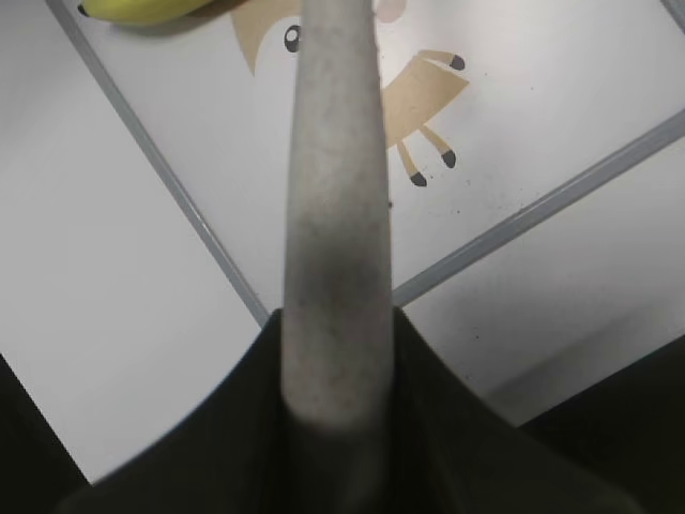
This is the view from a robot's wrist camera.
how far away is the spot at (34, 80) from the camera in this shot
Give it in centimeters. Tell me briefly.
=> The camera sees the spot at (34, 80) at a depth of 28.2 cm.
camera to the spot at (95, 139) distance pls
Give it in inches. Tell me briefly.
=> In this image, the depth of the spot at (95, 139) is roughly 10.9 in.
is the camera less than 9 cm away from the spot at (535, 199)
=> No
